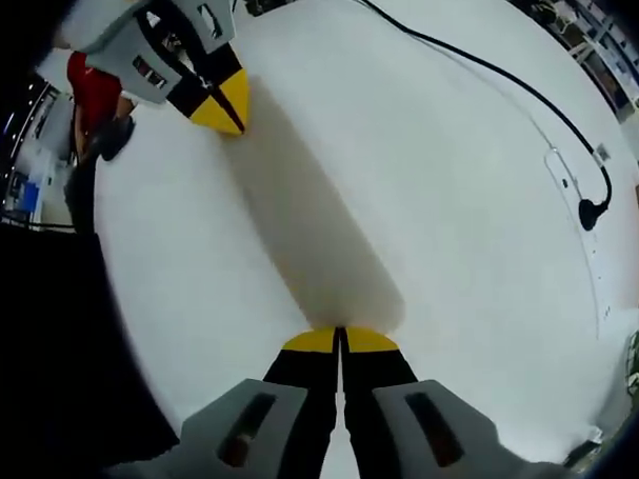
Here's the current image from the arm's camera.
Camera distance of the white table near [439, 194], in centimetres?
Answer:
15.0
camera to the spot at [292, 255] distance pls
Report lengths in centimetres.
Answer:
16.3
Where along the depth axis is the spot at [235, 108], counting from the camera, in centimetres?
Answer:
12.3
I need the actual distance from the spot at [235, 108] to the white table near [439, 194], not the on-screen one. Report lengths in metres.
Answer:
0.161
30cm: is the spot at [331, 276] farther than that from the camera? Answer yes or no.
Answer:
no
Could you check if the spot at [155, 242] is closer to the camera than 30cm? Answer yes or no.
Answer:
yes
